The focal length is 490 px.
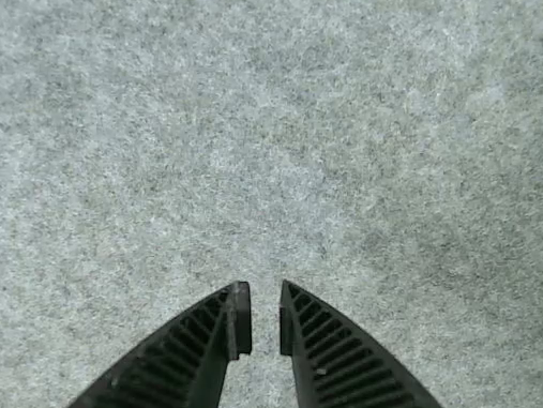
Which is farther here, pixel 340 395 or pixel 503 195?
pixel 503 195

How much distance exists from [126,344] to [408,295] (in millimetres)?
116

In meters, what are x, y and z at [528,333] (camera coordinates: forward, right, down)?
(0.194, 0.102, 0.052)

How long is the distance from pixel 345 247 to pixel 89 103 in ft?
0.367

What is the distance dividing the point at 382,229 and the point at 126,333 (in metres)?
0.112

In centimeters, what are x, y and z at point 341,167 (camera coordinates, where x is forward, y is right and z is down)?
(18.5, 2.6, -1.4)

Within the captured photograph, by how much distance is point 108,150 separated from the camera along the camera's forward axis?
187mm

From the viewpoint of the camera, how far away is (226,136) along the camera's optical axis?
0.185 m

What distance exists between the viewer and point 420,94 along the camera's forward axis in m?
0.180

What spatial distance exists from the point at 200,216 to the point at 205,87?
0.049 meters

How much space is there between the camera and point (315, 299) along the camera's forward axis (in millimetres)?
121

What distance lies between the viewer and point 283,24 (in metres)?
0.178

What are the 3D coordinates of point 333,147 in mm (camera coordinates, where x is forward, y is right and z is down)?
(184, 23, -21)

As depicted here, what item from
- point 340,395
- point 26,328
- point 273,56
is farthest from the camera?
point 26,328

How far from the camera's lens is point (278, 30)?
0.178 meters

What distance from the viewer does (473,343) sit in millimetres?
196

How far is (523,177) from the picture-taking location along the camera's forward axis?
0.184 metres

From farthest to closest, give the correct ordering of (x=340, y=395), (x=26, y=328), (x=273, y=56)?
(x=26, y=328) > (x=273, y=56) > (x=340, y=395)

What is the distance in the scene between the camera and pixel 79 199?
0.191 m

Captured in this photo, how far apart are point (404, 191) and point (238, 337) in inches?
3.78

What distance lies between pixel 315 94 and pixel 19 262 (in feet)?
0.441

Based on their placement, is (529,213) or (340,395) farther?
(529,213)
